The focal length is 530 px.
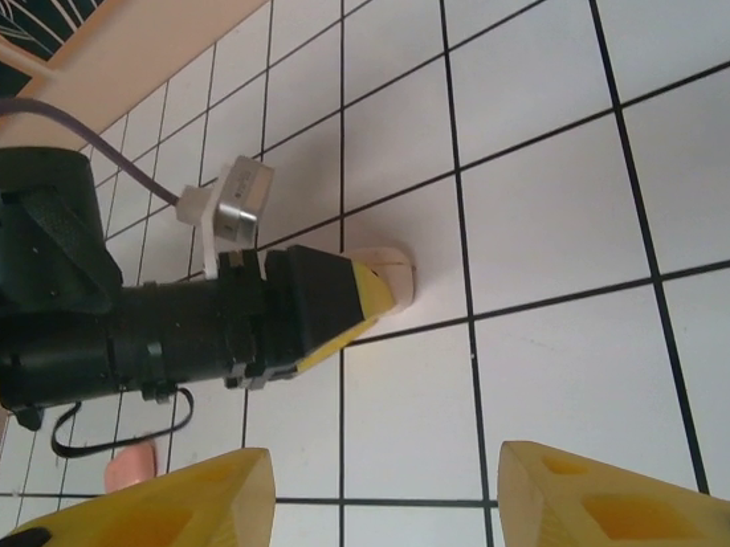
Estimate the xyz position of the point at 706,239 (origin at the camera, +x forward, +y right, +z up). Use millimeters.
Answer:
(239, 159, 16)

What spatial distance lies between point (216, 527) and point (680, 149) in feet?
0.908

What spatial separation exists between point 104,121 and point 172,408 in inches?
19.50

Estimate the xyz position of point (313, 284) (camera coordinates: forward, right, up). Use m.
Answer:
(0.267, -0.026, -0.005)

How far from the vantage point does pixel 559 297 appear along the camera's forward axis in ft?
0.902

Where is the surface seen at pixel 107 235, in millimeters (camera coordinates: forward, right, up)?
(667, -327, 49)

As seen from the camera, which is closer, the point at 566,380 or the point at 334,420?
the point at 566,380

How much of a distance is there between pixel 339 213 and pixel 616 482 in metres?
0.343

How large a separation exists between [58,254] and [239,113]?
362 millimetres

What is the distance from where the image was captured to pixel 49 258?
0.215 meters

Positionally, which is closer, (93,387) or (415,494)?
(93,387)

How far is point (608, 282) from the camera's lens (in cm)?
26.1

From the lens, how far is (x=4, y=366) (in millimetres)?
230

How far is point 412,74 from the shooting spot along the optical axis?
0.394m

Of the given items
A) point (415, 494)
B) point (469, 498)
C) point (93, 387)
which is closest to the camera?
point (93, 387)

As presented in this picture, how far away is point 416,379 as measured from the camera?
317 mm

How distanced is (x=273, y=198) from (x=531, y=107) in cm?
23.5

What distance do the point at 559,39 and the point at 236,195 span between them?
0.717ft

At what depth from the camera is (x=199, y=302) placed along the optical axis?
25.6 cm

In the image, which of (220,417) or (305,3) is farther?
(305,3)

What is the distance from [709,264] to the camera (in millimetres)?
235

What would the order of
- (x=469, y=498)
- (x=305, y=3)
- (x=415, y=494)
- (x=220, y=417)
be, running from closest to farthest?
(x=469, y=498), (x=415, y=494), (x=220, y=417), (x=305, y=3)

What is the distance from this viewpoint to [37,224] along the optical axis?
0.684 ft
